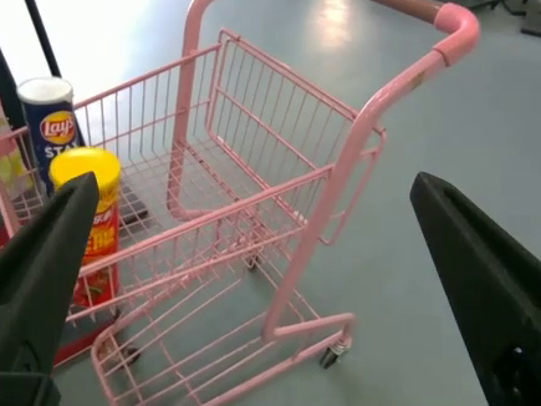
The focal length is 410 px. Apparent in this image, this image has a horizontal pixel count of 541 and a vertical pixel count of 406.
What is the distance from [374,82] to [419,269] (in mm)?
1170

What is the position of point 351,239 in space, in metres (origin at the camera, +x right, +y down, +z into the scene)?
(0.275, 0.129, 1.476)

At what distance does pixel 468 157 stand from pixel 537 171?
0.274 metres

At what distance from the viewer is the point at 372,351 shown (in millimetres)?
1227

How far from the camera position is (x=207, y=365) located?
1079 millimetres

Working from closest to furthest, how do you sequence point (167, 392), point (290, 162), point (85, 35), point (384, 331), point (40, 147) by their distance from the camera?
point (40, 147), point (167, 392), point (384, 331), point (290, 162), point (85, 35)

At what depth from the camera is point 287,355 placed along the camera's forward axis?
1169 mm

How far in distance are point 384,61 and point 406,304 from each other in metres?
1.507

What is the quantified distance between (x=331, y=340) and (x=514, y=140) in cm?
145.7

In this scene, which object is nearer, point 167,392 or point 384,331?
point 167,392

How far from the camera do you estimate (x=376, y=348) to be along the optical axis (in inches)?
48.68

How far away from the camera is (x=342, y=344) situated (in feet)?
3.754

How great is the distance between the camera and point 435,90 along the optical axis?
2.235 meters

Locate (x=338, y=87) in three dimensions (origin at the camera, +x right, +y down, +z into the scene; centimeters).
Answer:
(34.3, -59.6, 216.6)

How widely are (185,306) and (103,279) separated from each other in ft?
2.382

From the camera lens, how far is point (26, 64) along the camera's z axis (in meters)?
1.945

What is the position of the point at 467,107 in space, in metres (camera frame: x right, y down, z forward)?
(0.962, -0.474, 2.154)

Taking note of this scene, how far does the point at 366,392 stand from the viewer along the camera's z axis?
1.152 metres

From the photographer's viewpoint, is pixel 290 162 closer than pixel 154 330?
No

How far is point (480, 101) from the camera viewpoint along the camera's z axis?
220.8cm

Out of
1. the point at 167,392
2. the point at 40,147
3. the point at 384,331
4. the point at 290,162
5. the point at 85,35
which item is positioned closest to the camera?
the point at 40,147

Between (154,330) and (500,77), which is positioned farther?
(500,77)

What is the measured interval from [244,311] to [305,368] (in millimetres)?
228
